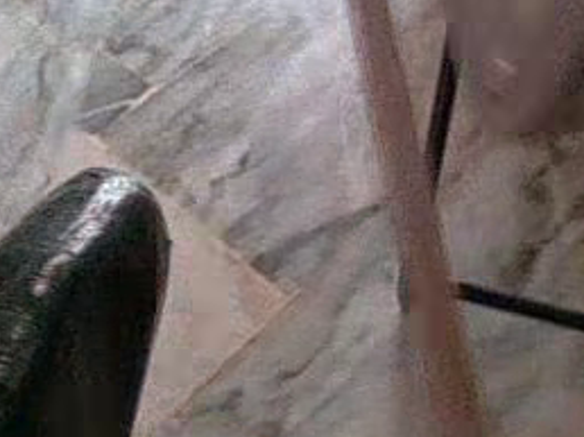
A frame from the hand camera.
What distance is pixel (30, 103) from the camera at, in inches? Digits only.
39.4
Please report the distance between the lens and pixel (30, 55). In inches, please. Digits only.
40.9
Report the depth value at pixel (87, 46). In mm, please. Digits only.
1046
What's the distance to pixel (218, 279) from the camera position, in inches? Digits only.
34.3
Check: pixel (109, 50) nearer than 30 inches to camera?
no
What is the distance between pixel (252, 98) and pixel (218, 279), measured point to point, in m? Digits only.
0.225
